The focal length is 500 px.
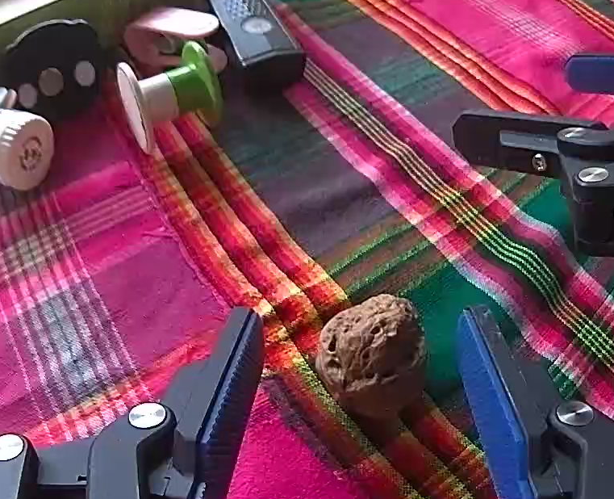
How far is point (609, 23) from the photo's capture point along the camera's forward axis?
264mm

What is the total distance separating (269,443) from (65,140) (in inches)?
5.39

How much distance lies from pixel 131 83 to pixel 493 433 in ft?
0.475

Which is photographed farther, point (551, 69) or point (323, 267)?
point (551, 69)

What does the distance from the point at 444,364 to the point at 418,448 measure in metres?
0.026

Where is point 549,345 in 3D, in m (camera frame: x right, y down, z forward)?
(0.074, 0.031, 0.139)

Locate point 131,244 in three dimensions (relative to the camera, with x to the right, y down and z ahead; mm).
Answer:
(-57, -1, 154)

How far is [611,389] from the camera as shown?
0.425ft

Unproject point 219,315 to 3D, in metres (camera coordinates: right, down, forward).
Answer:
(-0.025, 0.019, 0.142)

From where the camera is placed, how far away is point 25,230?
0.505 feet

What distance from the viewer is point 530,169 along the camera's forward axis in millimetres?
132

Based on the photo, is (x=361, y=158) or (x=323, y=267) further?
(x=361, y=158)

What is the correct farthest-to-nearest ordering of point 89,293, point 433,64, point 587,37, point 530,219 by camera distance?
point 587,37 → point 433,64 → point 530,219 → point 89,293

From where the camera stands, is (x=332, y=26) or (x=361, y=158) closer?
(x=361, y=158)

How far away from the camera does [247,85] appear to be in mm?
187

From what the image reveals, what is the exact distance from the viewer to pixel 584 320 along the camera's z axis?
0.470 feet

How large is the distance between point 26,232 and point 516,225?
0.172 m

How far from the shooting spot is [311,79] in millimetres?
205

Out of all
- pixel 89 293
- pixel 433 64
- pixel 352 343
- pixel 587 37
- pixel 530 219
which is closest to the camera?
pixel 352 343

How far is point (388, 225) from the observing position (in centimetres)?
16.3

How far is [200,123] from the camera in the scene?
0.186 m

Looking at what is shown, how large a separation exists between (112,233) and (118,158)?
3.4cm

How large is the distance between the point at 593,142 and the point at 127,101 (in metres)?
0.150
